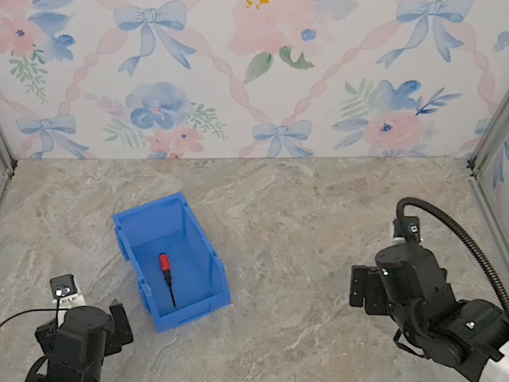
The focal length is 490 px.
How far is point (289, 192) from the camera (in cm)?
116.8
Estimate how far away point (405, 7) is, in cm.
95.7
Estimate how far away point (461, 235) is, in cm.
52.7
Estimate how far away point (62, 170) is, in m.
1.213
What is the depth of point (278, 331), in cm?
95.0
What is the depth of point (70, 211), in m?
1.132
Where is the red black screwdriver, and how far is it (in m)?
(165, 263), 1.023 m
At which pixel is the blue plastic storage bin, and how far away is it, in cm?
(168, 224), 105.1 cm
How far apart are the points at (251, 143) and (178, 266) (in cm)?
38.0
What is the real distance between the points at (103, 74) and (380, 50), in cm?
59.0
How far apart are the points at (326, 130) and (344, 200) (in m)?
0.179
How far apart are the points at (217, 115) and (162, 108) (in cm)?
13.1
